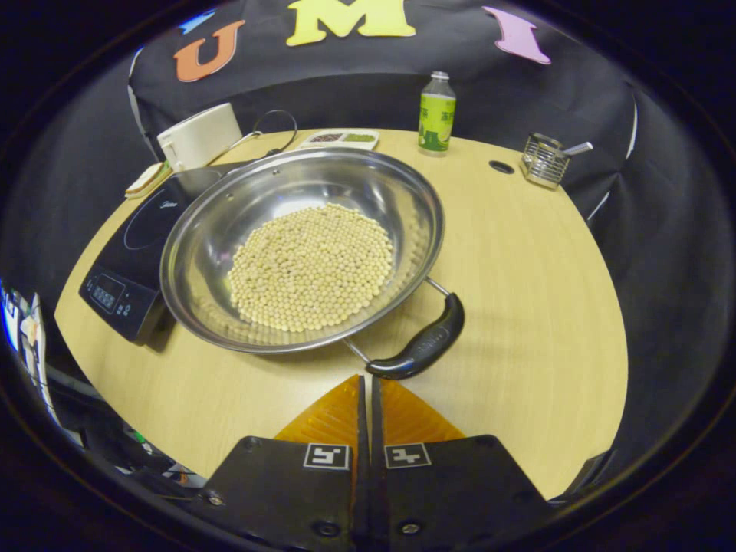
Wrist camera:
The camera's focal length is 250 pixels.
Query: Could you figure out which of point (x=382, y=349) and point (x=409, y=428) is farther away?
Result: That's point (x=382, y=349).
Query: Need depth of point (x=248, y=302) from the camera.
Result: Roughly 8.5 inches from the viewpoint.
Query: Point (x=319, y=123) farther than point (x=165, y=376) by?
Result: My estimate is 16.4 inches.
